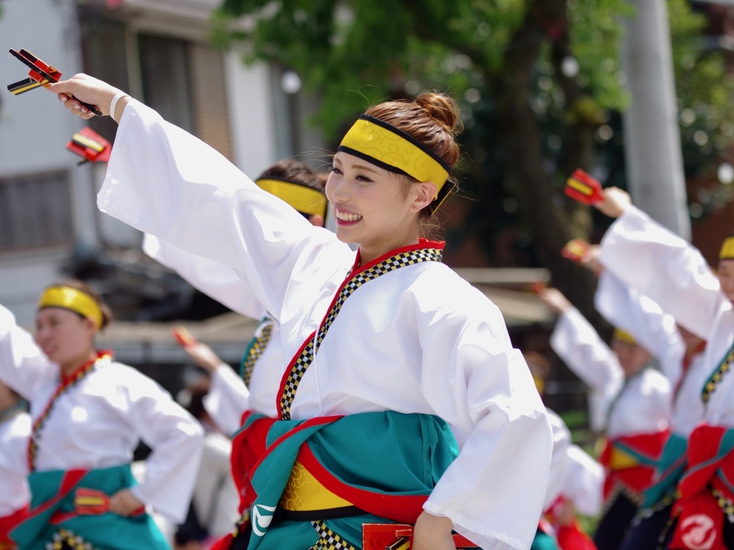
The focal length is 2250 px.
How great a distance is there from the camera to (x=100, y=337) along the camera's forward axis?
16.5 meters

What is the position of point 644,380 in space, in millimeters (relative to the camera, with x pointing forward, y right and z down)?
(12180, 1500, 571)

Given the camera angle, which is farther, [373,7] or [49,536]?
[373,7]

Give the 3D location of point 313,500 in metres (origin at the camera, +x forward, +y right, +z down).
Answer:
(4.80, -0.11, 0.48)

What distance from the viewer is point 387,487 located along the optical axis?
4703 millimetres

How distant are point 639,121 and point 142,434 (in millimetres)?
5962

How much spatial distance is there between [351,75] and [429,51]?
146 centimetres

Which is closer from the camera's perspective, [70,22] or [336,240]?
[336,240]

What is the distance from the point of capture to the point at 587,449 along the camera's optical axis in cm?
1831

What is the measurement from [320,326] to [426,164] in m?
0.43

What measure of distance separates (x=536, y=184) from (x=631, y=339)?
16.6 feet

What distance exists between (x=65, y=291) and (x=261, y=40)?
383 inches

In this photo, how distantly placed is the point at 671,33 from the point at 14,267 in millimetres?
7264

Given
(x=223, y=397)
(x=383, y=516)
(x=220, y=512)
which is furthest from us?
(x=220, y=512)

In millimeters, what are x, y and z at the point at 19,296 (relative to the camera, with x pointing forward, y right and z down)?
(22233, -3435, 214)

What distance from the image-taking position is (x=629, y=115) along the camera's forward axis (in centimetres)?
1344

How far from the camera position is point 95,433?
7.98 metres

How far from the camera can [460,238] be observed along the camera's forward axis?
26.1 m

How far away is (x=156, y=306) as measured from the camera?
72.0 ft

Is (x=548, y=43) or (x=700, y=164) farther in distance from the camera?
(x=700, y=164)

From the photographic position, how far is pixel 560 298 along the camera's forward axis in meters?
11.8

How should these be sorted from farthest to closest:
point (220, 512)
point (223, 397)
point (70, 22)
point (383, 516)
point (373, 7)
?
1. point (70, 22)
2. point (373, 7)
3. point (220, 512)
4. point (223, 397)
5. point (383, 516)

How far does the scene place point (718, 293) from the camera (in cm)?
826
